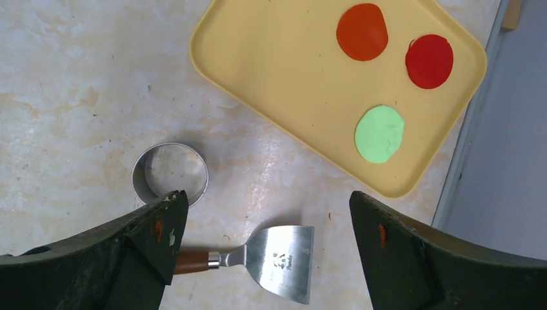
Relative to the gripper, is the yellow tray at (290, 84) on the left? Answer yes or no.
No.
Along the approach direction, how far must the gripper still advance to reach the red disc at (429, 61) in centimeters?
About 22.6 cm.
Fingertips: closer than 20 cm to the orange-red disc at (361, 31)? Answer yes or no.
No.
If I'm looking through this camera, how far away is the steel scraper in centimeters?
About 31.3 cm.
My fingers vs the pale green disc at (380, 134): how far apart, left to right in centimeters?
Right: 13.4 cm.
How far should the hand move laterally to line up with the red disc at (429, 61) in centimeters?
Right: 19.6 cm.
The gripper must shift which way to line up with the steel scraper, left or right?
Right.
